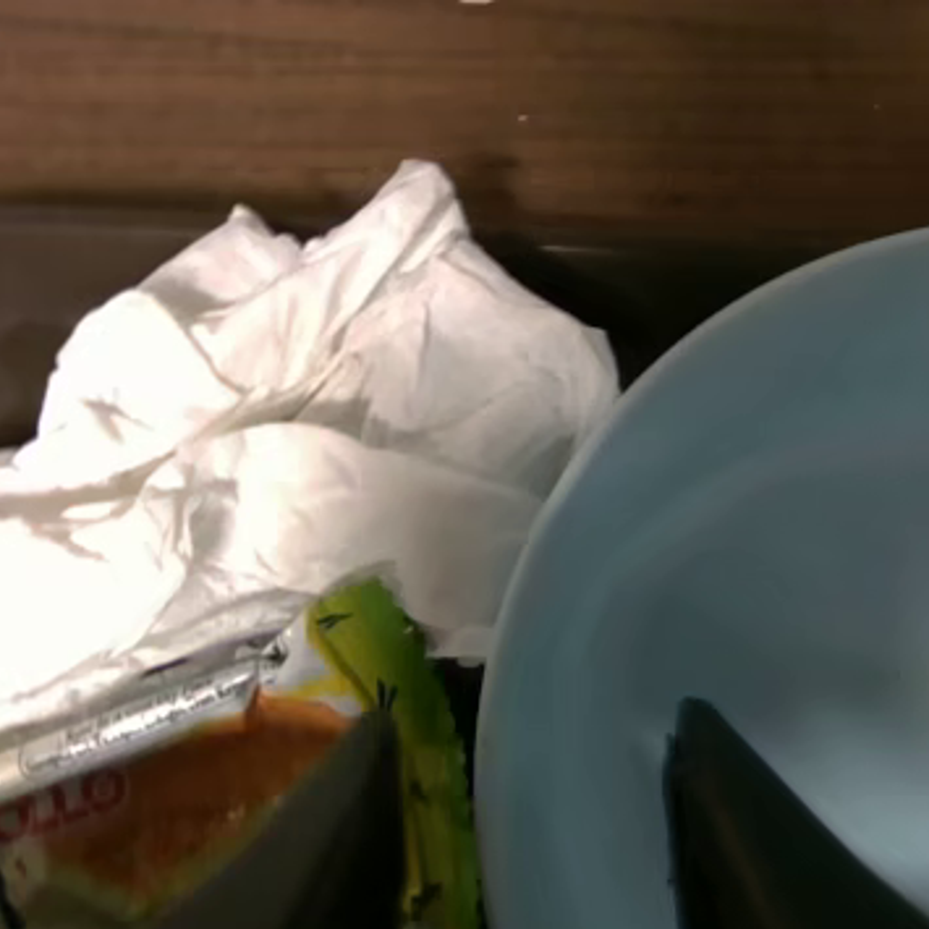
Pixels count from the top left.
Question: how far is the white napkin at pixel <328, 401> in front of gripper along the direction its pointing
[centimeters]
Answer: 3.4 cm in the pointing direction.

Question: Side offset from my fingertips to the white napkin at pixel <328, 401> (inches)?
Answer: Close to 1.0 in left.

